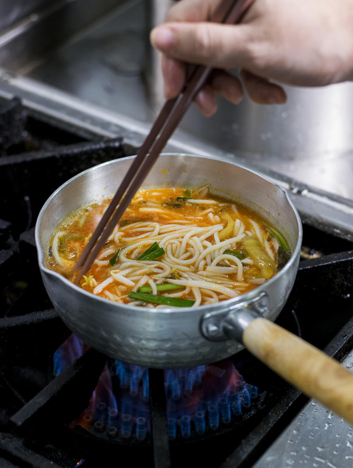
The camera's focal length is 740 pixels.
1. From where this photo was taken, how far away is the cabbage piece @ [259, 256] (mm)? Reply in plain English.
Somewhere near 594 mm.
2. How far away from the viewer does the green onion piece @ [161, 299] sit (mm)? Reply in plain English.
The green onion piece @ [161, 299] sits about 535 mm away.
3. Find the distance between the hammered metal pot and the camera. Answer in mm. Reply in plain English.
466 mm, roughly.
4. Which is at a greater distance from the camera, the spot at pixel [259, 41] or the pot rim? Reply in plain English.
The spot at pixel [259, 41] is deeper.
